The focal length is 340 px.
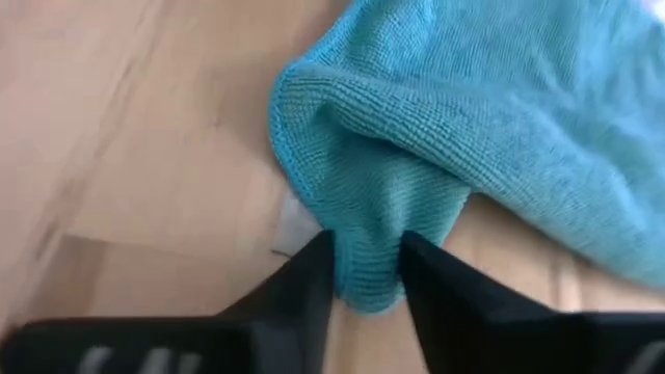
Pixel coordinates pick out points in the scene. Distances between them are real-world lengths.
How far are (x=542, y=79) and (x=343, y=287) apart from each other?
0.423ft

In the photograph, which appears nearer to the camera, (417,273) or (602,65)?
(417,273)

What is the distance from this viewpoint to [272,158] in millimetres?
105

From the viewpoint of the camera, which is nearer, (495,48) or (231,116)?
(231,116)

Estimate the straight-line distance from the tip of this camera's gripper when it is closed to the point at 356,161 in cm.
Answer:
2.8

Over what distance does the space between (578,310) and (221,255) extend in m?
0.127

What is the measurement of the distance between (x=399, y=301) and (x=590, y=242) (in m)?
0.075

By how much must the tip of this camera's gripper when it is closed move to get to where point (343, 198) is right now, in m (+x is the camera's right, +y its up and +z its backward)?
(-0.008, 0.015, 0.004)

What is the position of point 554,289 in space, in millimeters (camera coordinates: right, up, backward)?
(79, -36, -119)

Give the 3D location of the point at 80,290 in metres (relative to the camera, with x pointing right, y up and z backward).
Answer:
(-0.062, -0.025, -0.082)

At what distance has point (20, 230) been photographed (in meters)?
0.079

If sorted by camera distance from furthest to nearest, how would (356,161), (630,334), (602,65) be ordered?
(602,65)
(356,161)
(630,334)

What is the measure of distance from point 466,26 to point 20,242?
0.166 metres

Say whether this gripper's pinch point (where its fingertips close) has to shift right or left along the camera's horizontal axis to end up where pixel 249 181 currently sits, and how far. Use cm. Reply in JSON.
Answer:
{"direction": "left", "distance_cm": 3.6}

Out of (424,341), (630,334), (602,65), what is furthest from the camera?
(602,65)

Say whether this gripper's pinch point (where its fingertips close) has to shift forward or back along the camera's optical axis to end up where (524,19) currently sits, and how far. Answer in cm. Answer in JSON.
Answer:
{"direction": "forward", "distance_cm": 4.1}

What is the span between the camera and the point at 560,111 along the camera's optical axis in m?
0.145

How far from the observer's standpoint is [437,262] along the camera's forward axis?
8.1 cm

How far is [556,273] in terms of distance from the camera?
4.78 inches

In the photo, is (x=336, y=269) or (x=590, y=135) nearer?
(x=336, y=269)

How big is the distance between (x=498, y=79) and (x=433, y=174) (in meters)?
0.062

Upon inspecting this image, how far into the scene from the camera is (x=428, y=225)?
0.107m

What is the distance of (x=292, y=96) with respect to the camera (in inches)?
4.32

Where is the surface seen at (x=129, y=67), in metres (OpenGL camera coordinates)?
(-0.060, 0.036, -0.098)

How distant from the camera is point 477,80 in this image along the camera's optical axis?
13.9 centimetres

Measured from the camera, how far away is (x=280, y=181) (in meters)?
0.103

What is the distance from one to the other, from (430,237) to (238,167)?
0.064 m
